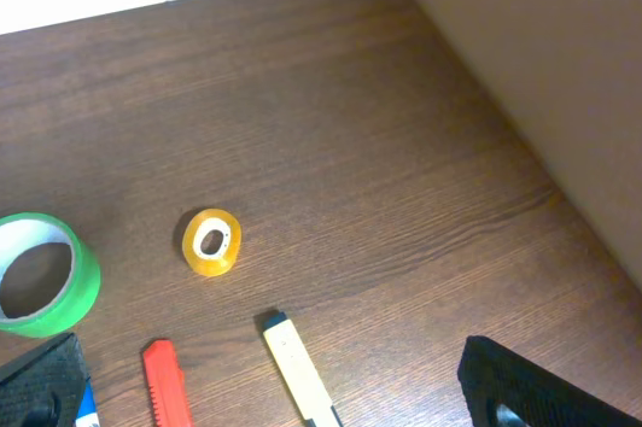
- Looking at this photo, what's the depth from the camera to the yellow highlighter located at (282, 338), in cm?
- Roughly 32.4 cm.
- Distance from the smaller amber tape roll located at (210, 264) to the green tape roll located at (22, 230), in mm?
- They're about 155 mm apart.
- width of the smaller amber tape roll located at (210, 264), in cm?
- Approximately 5.0 cm.
